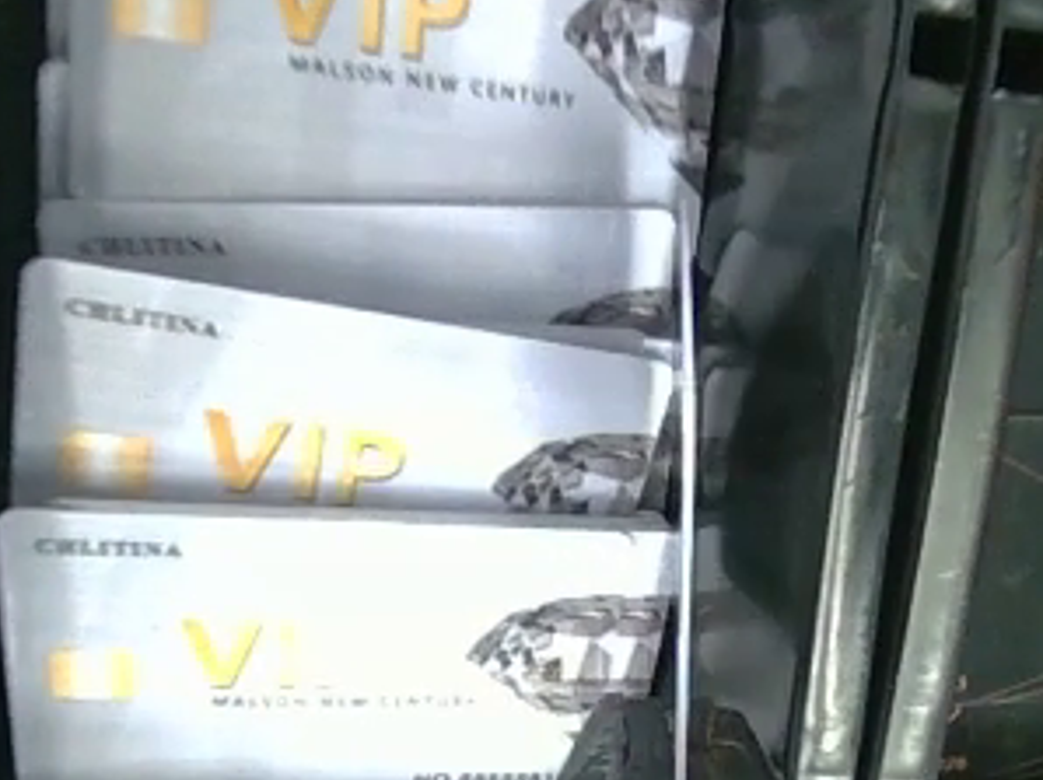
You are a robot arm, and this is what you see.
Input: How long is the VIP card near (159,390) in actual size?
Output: 8.7 centimeters
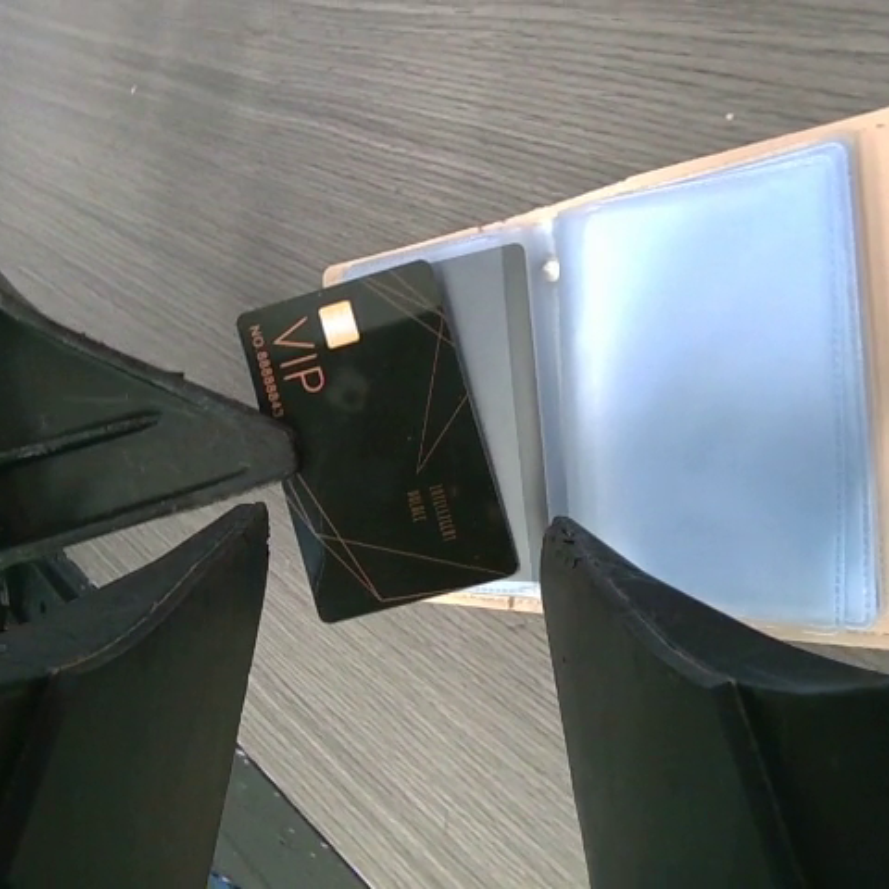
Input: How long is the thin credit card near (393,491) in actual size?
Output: 8.3 centimeters
